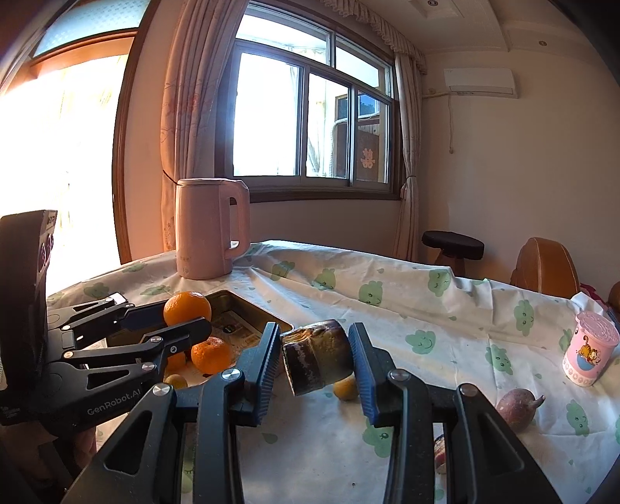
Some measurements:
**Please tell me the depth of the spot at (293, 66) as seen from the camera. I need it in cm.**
122.5

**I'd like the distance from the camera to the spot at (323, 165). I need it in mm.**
1683

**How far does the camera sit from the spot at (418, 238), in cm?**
228.8

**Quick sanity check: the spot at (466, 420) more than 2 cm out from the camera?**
yes

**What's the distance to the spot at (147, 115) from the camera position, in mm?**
739

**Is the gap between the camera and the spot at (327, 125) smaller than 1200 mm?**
no

